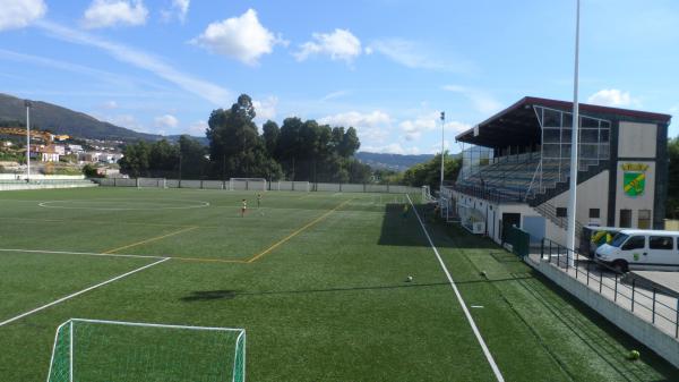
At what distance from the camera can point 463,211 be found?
3800 centimetres

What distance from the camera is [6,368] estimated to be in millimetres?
9133

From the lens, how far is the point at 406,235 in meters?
29.8

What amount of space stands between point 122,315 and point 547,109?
26.6m

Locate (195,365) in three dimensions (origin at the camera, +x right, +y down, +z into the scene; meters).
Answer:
(-2.73, 3.29, 9.52)

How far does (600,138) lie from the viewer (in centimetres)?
2936

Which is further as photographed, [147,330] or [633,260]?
[633,260]

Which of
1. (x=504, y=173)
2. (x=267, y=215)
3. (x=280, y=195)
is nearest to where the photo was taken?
(x=267, y=215)

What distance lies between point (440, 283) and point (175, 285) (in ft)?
28.3

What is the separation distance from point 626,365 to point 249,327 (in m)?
8.08

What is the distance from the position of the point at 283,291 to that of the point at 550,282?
371 inches

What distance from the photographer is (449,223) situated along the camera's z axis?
37125mm

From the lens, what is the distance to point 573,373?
9.58 metres

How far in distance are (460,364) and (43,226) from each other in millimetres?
27686

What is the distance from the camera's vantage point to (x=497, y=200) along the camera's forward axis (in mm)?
28578

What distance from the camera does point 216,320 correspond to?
12398mm

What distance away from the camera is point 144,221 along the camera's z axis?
32.9 metres

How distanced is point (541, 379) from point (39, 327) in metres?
10.8

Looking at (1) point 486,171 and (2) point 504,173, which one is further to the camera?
(1) point 486,171

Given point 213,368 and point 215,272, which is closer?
point 213,368

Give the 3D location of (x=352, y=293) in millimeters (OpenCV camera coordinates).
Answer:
(399, 3120, 15422)

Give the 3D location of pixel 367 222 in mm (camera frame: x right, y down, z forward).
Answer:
(2001, 2287, 36344)

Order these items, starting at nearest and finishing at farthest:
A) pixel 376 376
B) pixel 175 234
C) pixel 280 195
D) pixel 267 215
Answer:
pixel 376 376 < pixel 175 234 < pixel 267 215 < pixel 280 195
